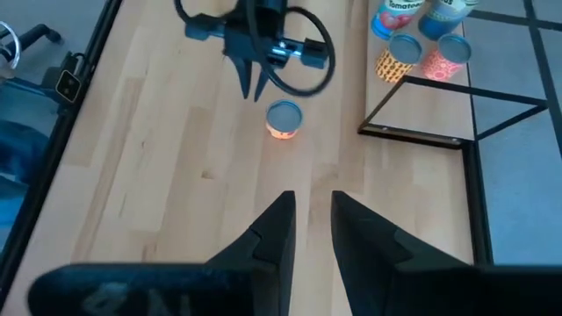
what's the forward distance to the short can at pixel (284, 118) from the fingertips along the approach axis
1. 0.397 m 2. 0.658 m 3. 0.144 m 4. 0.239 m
1

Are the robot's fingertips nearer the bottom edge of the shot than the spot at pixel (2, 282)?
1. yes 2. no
2

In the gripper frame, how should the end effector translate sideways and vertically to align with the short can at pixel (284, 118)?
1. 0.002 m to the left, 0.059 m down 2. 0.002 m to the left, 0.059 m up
1

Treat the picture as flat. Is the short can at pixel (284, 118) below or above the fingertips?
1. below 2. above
2

